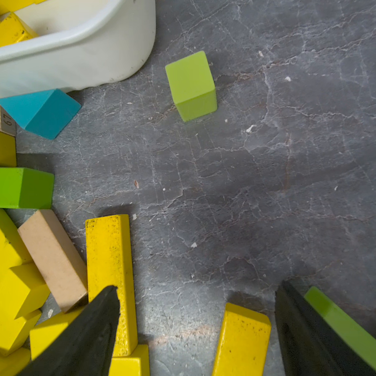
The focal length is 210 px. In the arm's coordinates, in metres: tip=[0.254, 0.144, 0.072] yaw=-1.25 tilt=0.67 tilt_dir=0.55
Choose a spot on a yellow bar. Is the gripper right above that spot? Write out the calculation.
Yellow bar: at (241, 341)
Going straight down, the gripper lands at: (210, 271)
Gap right in the image ≈ 0.022 m
Gap up in the image ≈ -0.037 m
Image right, in the arm's axes = (cos(yaw), sin(yaw)) = (cos(-1.25), sin(-1.25)) = (0.315, -0.949)
Image up, in the arm's axes = (-sin(yaw), cos(yaw)) = (0.949, 0.315)
Move = gap right × image right + gap up × image up = 0.022 × (0.315, -0.949) + (-0.037) × (0.949, 0.315) = (-0.028, -0.033) m
Goal = tip + move = (0.254, 0.144) + (-0.028, -0.033) = (0.226, 0.111) m
Length of the move = √((-0.028)² + (-0.033)²) = 0.043 m
Lined up (within 0.02 m)? 0.043 ≥ 0.02, so no
